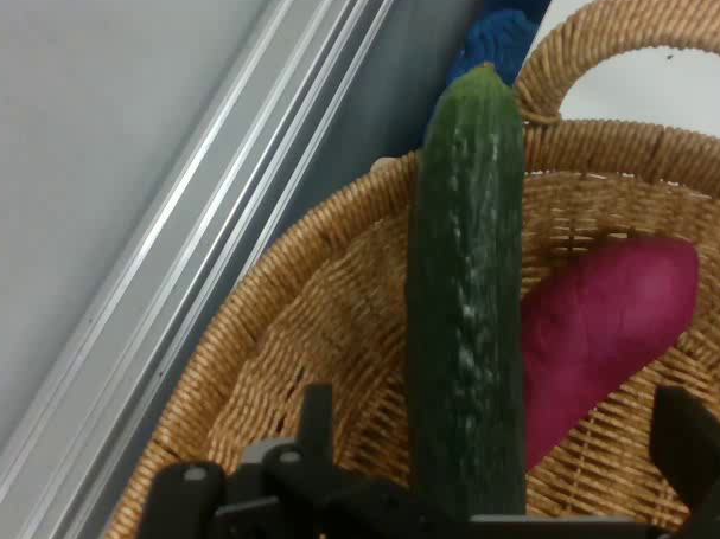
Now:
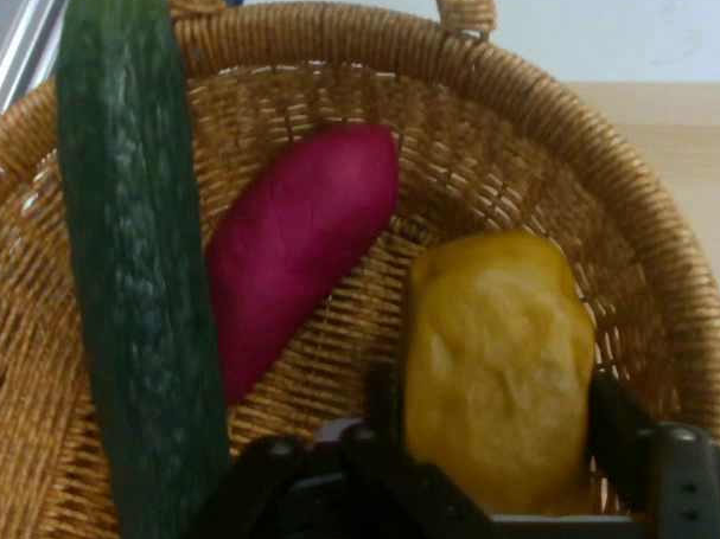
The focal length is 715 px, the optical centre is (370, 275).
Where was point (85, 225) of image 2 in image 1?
[435, 307]
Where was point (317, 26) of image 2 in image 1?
[651, 146]
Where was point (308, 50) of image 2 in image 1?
[632, 165]
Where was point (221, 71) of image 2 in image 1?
[533, 173]
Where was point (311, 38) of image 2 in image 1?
[640, 156]
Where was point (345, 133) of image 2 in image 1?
[659, 247]
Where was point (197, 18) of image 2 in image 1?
[533, 126]
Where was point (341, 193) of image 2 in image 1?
[651, 306]
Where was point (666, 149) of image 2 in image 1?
out of view
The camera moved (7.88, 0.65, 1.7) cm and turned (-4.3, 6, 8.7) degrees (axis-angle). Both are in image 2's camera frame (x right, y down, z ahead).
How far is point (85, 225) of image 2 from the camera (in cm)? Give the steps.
In image 1: (435, 307)
Lens distortion: small
With the camera's turn undone = (435, 307) rotated by (4.3, -6, -8.7) degrees = (360, 249)
Parallax in x = 360 - 85 = 275 px
Pixels from centre = 360 - 370 = -10 px
Depth = (focal length * move right - pixels from centre * move ahead) / parallax = (715 * 7.88 - (-10) * 1.7) / 275 = (5634.2 - (-17)) / 275 = 5651.2 / 275 = 20.5 cm
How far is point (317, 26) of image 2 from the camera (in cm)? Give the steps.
In image 1: (651, 146)
Lens distortion: small
With the camera's turn undone = (651, 146) rotated by (4.3, -6, -8.7) degrees = (546, 60)
Parallax in x = 546 - 317 = 229 px
Pixels from centre = 546 - 370 = 176 px
Depth = (focal length * move right - pixels from centre * move ahead) / parallax = (715 * 7.88 - 176 * 1.7) / 229 = (5634.2 - 299.2) / 229 = 5335 / 229 = 23.3 cm
